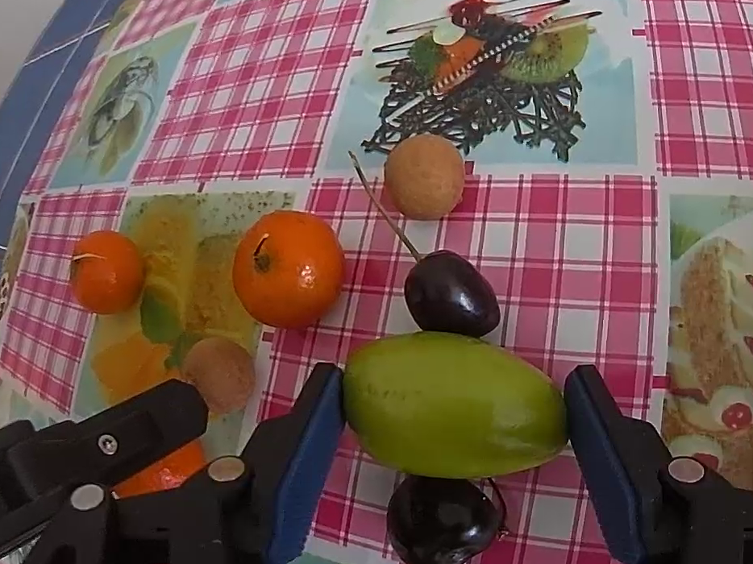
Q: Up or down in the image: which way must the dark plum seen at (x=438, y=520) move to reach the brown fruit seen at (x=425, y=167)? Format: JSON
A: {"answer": "up"}
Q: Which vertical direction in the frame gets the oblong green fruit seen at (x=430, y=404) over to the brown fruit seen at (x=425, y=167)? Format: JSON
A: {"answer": "up"}
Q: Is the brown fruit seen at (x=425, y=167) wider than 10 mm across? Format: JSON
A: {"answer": true}
